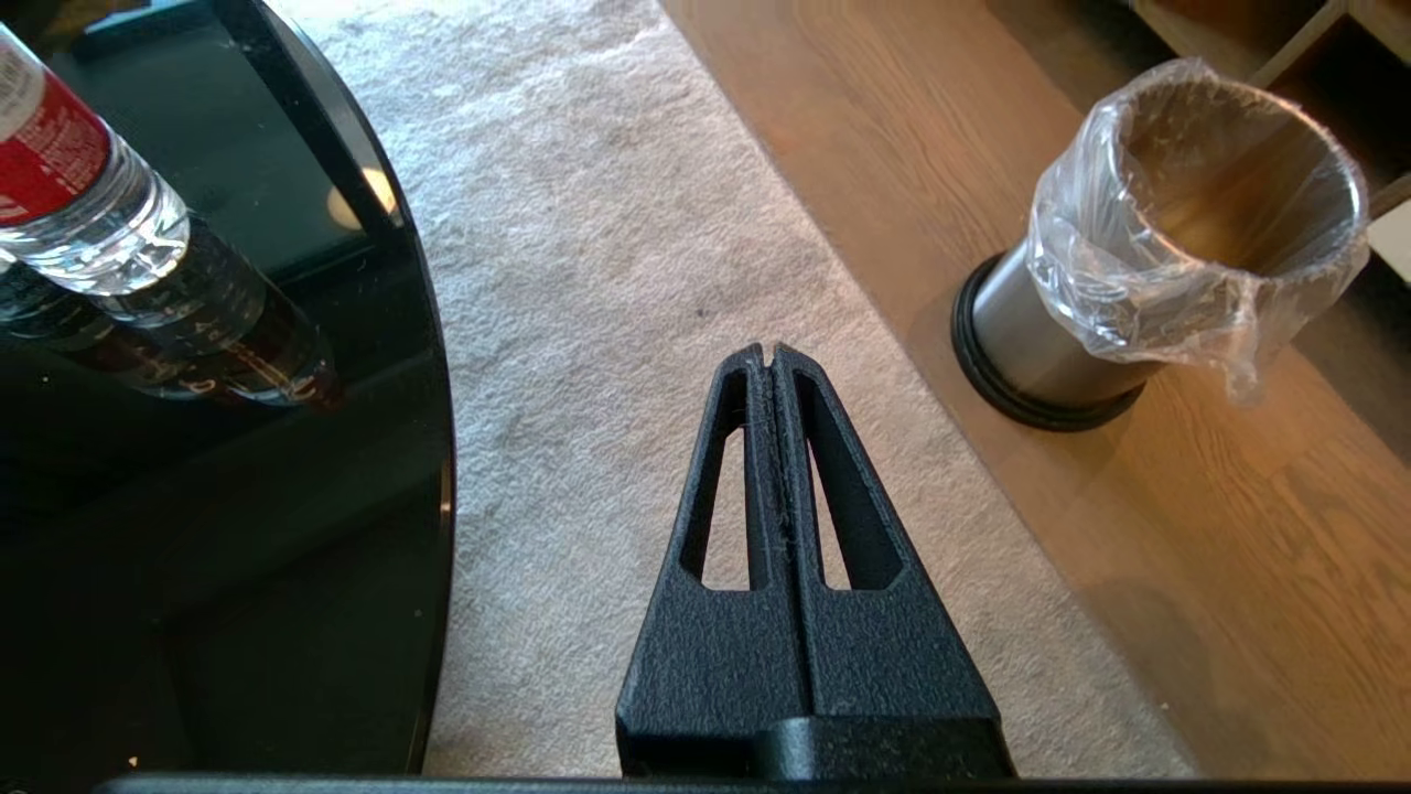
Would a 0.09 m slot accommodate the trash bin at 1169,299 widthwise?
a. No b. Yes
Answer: a. No
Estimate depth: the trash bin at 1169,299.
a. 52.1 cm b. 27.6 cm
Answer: a. 52.1 cm
